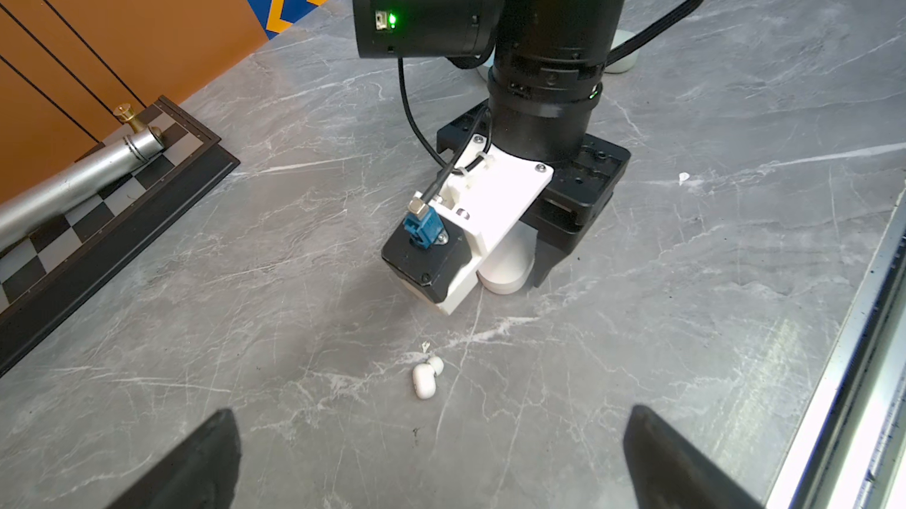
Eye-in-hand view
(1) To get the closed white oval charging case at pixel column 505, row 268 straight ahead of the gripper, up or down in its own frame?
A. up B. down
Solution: B
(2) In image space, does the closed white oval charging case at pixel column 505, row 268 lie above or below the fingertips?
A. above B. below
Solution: A
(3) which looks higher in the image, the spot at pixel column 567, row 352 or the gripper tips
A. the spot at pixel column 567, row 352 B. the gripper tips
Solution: A
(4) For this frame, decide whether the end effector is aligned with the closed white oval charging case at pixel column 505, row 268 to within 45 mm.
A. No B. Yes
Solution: A
